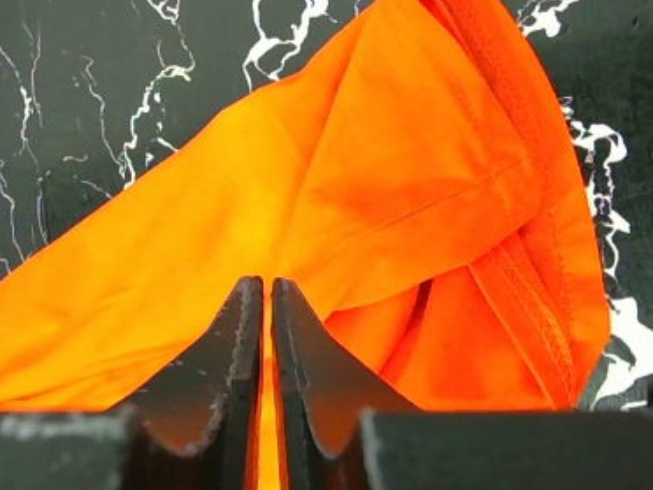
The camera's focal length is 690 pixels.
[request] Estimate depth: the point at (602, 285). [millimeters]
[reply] ~278 mm.
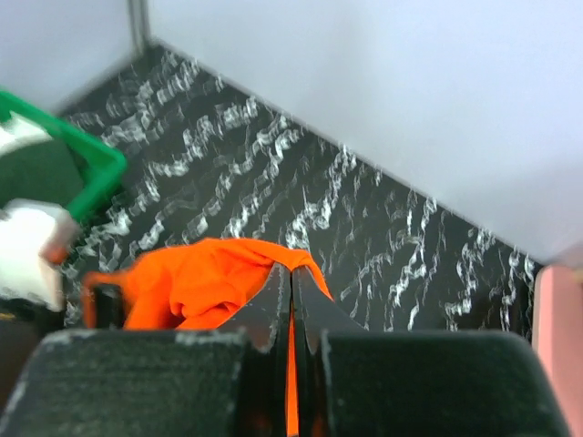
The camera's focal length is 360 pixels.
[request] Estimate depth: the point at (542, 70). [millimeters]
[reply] ~520 mm.
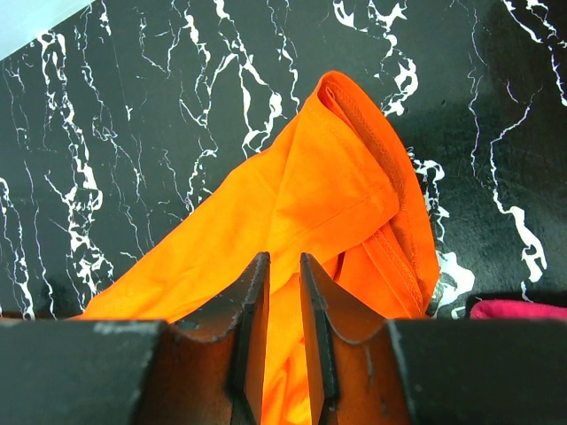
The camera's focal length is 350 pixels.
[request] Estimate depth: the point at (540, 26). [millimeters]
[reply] ~231 mm.
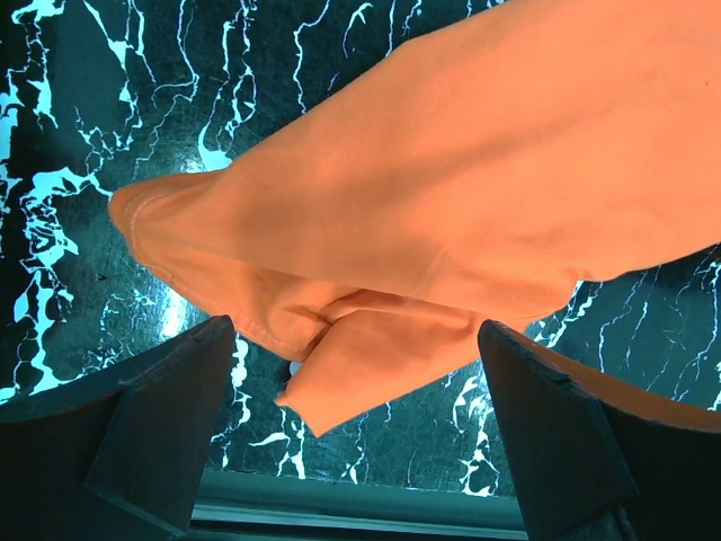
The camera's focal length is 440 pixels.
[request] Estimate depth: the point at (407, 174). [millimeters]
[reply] ~194 mm.
